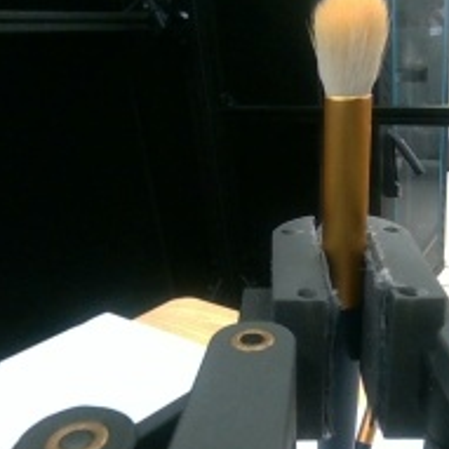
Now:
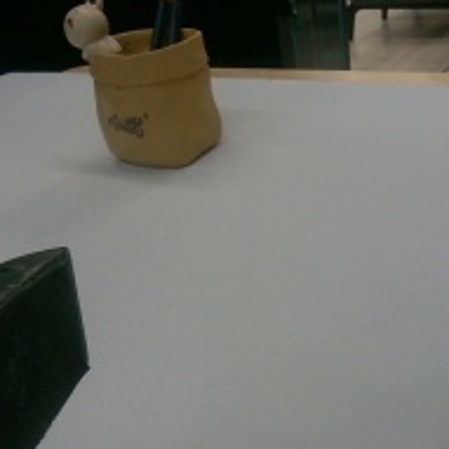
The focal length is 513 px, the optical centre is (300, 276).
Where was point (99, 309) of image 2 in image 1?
out of view
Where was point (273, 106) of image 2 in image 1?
out of view
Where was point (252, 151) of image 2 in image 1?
out of view
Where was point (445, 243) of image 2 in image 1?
out of view
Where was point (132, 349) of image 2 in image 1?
out of view
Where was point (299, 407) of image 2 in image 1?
out of view
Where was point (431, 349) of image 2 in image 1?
out of view
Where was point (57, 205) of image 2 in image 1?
out of view
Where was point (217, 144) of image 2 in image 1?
out of view
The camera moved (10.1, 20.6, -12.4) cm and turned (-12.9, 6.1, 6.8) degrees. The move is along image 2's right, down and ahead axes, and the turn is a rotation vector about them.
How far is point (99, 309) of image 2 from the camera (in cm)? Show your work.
Same point in image 1: out of view, so can't triangulate
Depth ≈ 23.7 cm
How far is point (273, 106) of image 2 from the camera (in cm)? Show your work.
Same point in image 1: out of view, so can't triangulate
Depth ≈ 43.4 cm
